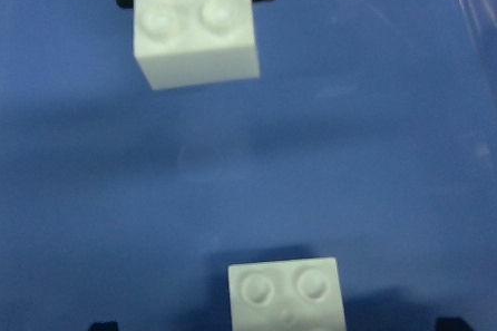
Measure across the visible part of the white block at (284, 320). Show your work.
Actual size ~ 3.1 cm
Opposite edges: (232, 324), (343, 316)
Size in the image = sqrt((343 - 232)**2 + (324 - 316)**2) = 111 px
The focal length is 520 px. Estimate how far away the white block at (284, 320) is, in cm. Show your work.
Depth = focal length * actual size / size in the image = 520 * 3.1 / 111 = 14.5 cm
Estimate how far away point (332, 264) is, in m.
0.147
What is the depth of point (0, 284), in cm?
16.7
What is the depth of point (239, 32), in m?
0.128
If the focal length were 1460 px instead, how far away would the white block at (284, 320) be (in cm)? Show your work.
Depth = focal length * actual size / size in the image = 1460 * 3.1 / 111 = 40.8 cm
